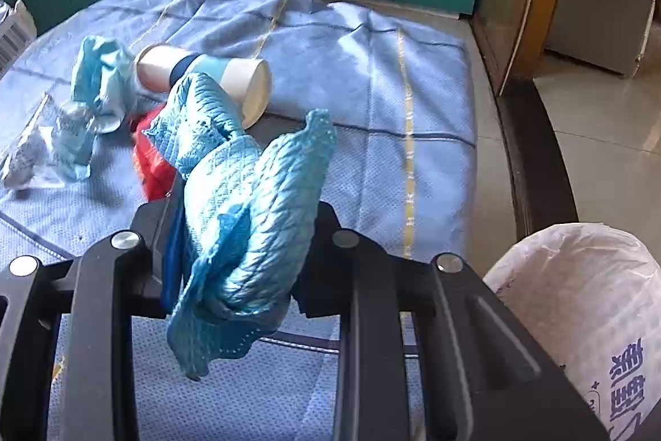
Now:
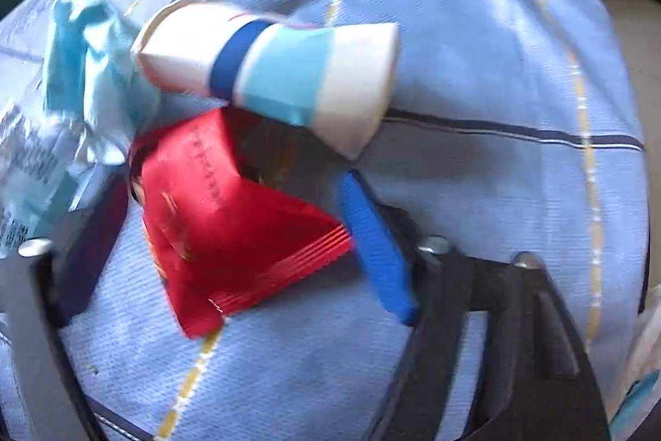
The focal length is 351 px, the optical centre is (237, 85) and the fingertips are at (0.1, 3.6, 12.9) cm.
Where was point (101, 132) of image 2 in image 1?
[108, 110]
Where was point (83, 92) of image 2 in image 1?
[99, 87]
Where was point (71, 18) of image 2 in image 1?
[94, 48]
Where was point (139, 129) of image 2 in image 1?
[127, 111]
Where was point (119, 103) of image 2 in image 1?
[120, 93]
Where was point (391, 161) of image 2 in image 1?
[265, 138]
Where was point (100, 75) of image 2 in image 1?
[111, 77]
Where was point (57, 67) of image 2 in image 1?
[82, 75]
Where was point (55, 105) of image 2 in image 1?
[77, 98]
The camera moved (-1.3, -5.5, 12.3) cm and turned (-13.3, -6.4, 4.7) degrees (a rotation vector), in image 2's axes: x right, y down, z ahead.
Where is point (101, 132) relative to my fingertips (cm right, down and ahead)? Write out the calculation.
Match in image 1: (108, 110)
Lens distortion: small
Without the rotation = (108, 110) rotated by (13.3, 6.4, -4.7) degrees = (149, 37)
Parallax in y = 37 - 132 = -95 px
Pixels from centre = 37 - 85 = -48 px
Depth = (focal length * move down - pixels from centre * move ahead) / parallax = (351 * (-5.5) - (-48) * 12.3) / (-95) = (-1930.5 - (-590.4)) / (-95) = -1340.1 / (-95) = 14.1 cm
Right of the camera: about -5.8 cm
Down from the camera: about 2.0 cm
Offset = (right, down, depth) - fingertips = (-5.8, 2.0, 14.1) - (0.1, 3.6, 12.9) = (-5.9, -1.6, 1.2) cm
Between the fingers? no
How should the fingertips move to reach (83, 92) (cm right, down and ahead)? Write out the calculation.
Match in image 1: (99, 87)
Lens distortion: small
Without the rotation = (99, 87) rotated by (13.3, 6.4, -4.7) degrees = (137, 15)
Parallax in y = 15 - 92 = -77 px
Pixels from centre = 15 - 85 = -70 px
Depth = (focal length * move down - pixels from centre * move ahead) / parallax = (351 * (-5.5) - (-70) * 12.3) / (-77) = (-1930.5 - (-861)) / (-77) = -1069.5 / (-77) = 13.9 cm
Right of the camera: about -6.6 cm
Down from the camera: about 0.3 cm
Offset = (right, down, depth) - fingertips = (-6.6, 0.3, 13.9) - (0.1, 3.6, 12.9) = (-6.7, -3.3, 1.0) cm
Between the fingers? no
